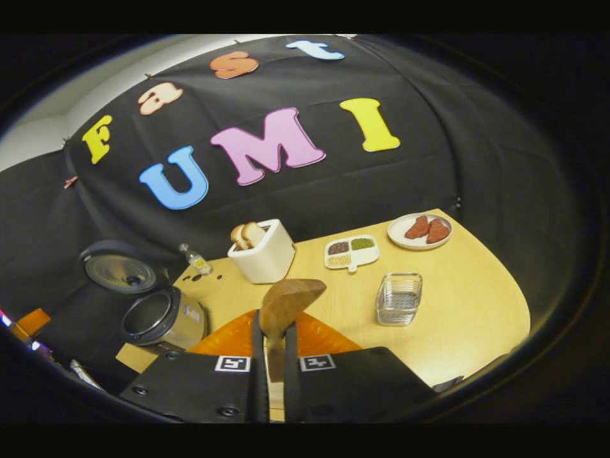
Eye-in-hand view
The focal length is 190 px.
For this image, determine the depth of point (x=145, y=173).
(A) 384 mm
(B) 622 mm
B
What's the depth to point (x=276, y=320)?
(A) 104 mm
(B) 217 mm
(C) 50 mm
A
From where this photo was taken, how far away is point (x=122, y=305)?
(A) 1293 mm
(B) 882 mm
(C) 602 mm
C
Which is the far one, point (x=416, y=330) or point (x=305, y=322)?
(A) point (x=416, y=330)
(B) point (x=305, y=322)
A
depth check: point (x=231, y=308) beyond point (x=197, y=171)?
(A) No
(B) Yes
A
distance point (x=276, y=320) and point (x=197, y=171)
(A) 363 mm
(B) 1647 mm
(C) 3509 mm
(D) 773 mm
D
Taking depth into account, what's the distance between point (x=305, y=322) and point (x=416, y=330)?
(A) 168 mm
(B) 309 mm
B
